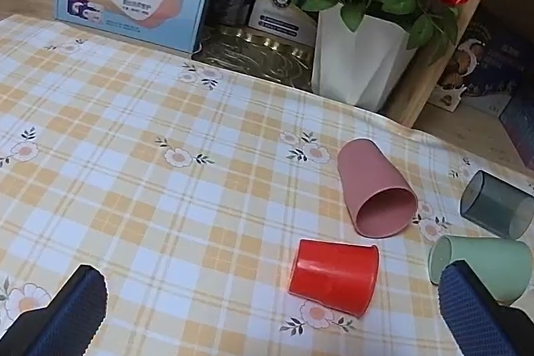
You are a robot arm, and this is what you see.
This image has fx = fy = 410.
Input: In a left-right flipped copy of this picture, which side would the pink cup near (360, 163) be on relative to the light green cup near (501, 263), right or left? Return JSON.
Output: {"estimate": "right"}
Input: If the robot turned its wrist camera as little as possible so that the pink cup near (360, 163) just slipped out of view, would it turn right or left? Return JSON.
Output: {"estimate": "left"}
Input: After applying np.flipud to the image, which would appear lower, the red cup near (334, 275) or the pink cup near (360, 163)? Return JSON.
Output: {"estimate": "the pink cup"}
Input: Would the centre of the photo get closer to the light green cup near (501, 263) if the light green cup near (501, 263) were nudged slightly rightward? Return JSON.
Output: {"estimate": "no"}
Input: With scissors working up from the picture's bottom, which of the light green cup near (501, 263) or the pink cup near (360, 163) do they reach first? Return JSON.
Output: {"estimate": "the light green cup"}
